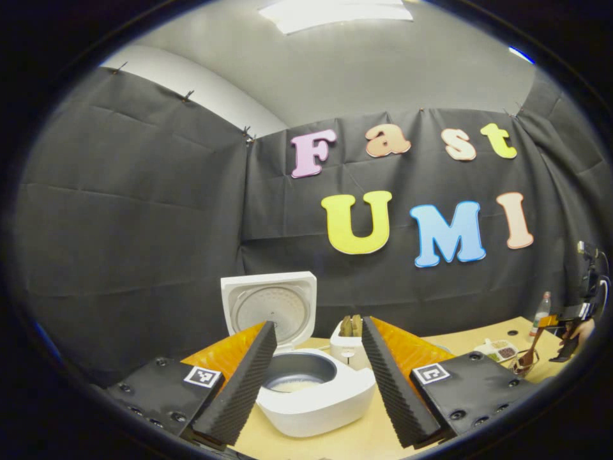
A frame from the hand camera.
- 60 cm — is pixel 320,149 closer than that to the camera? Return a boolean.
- false
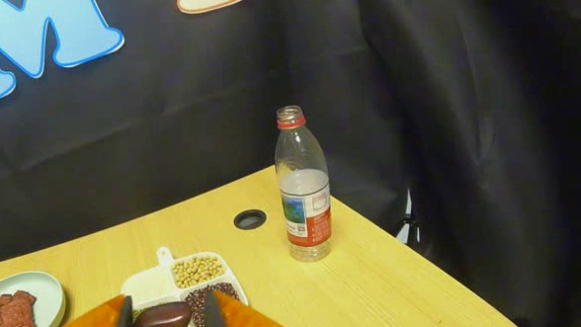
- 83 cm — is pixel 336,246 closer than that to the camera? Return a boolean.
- true
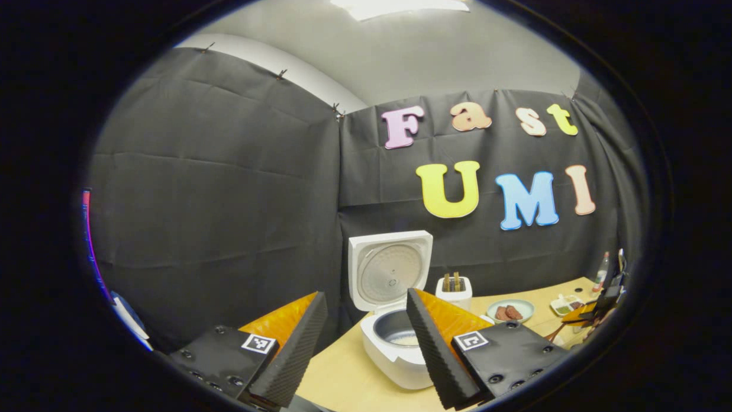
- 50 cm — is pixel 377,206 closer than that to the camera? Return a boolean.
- false
